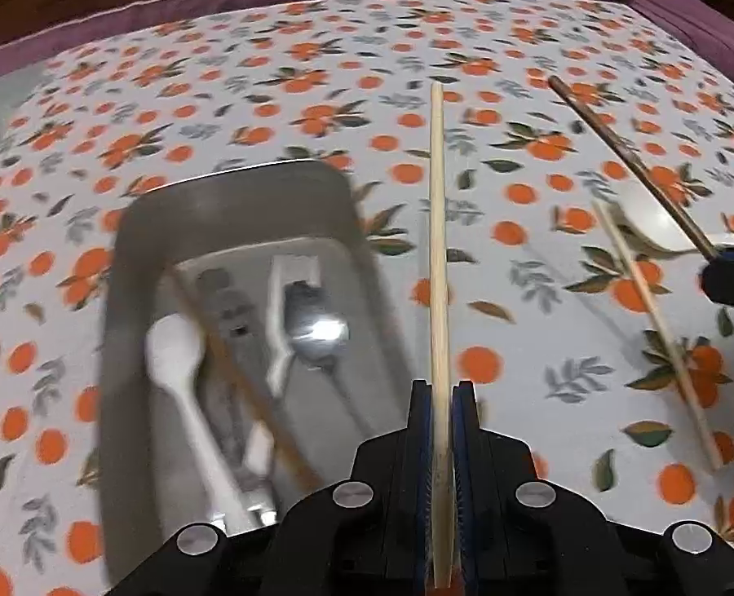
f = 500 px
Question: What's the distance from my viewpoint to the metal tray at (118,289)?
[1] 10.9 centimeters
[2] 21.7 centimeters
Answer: [2] 21.7 centimeters

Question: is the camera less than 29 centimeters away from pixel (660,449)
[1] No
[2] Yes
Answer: [2] Yes

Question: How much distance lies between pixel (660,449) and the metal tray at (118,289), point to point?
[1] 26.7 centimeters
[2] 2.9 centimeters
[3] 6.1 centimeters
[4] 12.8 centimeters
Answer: [1] 26.7 centimeters

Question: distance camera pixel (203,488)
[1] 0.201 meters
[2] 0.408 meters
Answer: [1] 0.201 meters

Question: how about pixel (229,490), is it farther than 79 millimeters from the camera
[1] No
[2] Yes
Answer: [2] Yes

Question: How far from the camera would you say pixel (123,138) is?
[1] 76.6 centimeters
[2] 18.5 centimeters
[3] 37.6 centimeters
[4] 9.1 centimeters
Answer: [3] 37.6 centimeters

